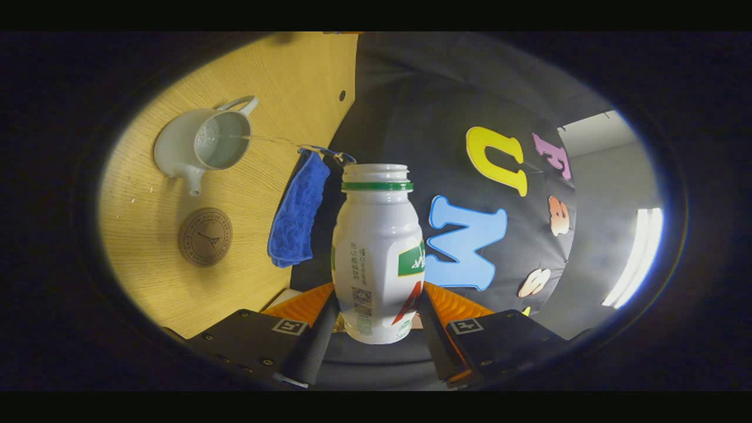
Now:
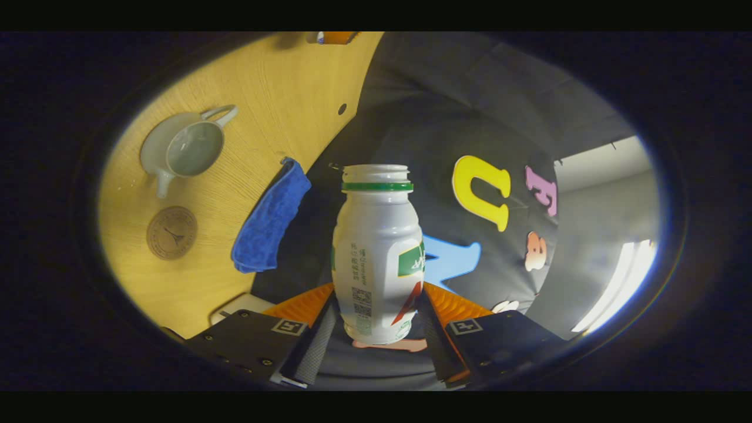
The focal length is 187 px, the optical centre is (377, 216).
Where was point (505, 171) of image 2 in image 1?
[514, 139]
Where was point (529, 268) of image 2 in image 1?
[555, 232]
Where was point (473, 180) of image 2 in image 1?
[487, 148]
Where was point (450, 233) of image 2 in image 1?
[475, 201]
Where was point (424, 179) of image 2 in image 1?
[438, 153]
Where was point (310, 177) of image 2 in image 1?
[327, 163]
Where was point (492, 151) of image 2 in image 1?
[497, 121]
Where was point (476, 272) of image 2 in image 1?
[506, 239]
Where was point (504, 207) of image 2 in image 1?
[521, 172]
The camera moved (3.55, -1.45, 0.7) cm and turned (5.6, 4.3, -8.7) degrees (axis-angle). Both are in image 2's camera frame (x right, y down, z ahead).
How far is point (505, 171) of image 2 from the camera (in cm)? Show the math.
Same point in image 1: (514, 139)
Lens distortion: too large to triangulate
Estimated depth ≈ 53.7 cm
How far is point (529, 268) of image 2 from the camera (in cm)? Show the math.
Same point in image 1: (555, 232)
Lens distortion: too large to triangulate
Estimated depth ≈ 51.0 cm
